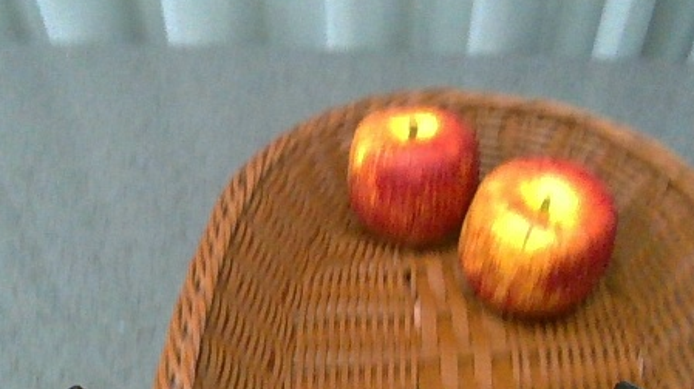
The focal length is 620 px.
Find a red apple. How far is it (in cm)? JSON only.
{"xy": [413, 173], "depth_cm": 29.4}
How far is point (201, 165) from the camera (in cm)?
44.6
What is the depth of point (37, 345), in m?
0.33
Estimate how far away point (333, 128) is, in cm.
35.3
